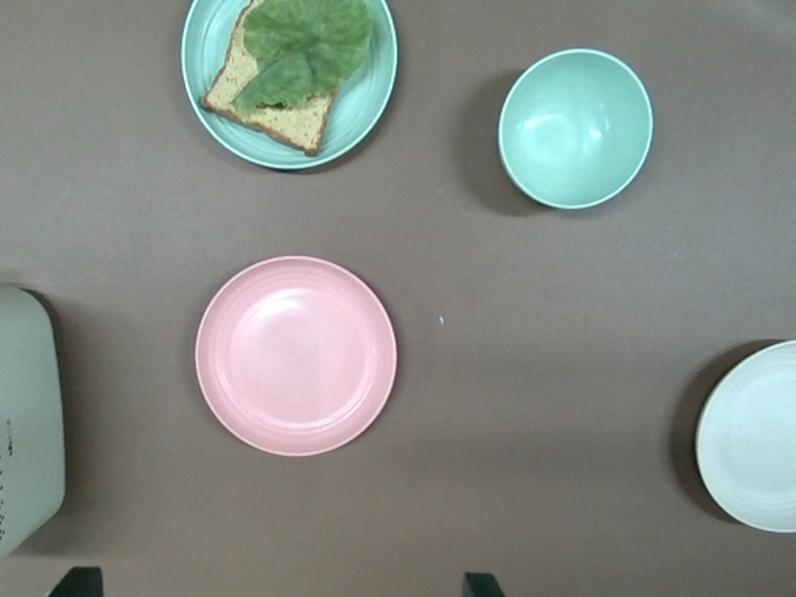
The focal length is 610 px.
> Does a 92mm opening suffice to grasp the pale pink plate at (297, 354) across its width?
no
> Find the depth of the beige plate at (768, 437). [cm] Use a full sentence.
Measured from the camera, the beige plate at (768, 437) is 60.6cm away.
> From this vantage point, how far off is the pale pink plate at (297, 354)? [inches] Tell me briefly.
The depth of the pale pink plate at (297, 354) is 24.6in.
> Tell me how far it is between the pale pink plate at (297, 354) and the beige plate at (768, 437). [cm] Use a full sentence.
The distance of the pale pink plate at (297, 354) from the beige plate at (768, 437) is about 48.2cm.
